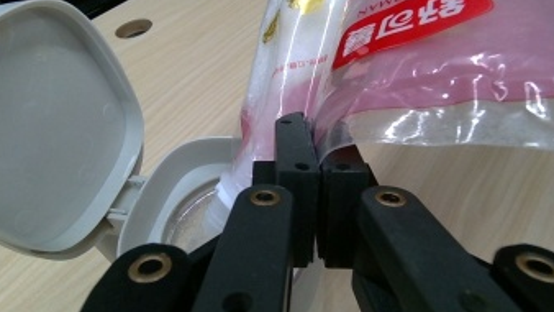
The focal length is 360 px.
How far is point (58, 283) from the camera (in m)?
0.236
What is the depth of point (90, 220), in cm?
13.6
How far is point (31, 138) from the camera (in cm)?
11.9
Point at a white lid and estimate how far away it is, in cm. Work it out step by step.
Position in the image: (41, 123)
Opposite edges: (39, 0), (39, 250)
Span in the image = 250 - 0 = 250 px
True span: about 8.2 cm
Distance = focal length * true span / span in the image = 360 * 8.2 / 250 = 11.8 cm
